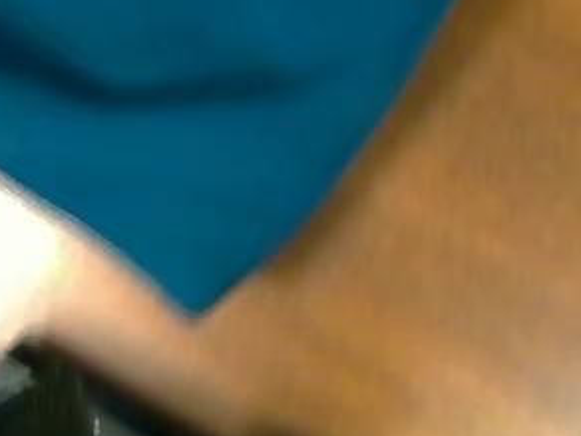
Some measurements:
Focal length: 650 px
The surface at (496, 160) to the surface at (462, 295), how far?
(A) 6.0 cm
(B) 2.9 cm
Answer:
A
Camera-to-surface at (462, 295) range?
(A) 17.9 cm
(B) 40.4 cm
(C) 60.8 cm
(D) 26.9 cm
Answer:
D
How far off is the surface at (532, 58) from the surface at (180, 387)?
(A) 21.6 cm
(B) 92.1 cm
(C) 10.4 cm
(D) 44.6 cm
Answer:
A
